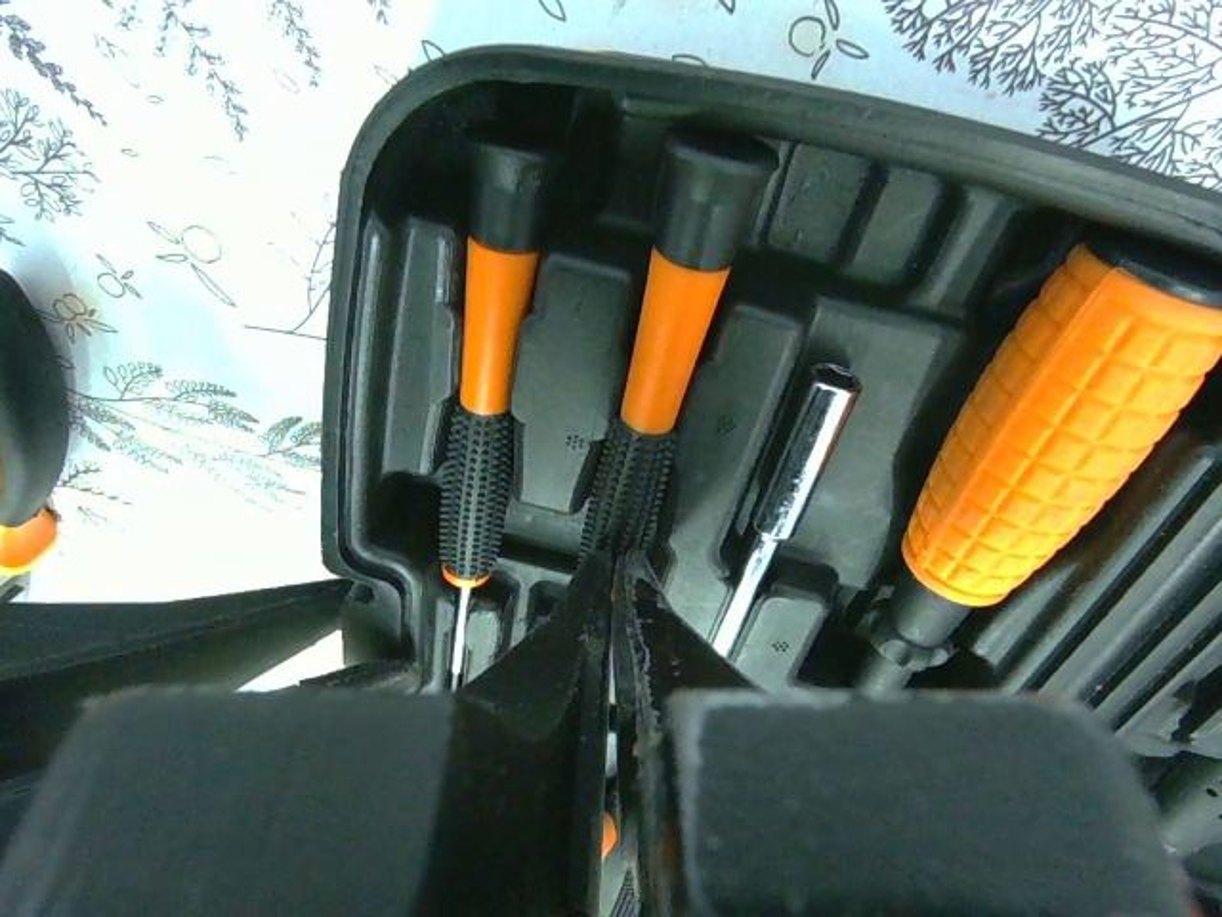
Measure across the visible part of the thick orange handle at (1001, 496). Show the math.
Physical size: about 8.3 cm
Edges: (884, 654), (1179, 259)
Size in the image = sqrt((1179 - 884)^2 + (654 - 259)^2) = 493 px
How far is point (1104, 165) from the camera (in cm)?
9.6
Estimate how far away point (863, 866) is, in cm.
2.9
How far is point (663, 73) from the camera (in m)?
0.096
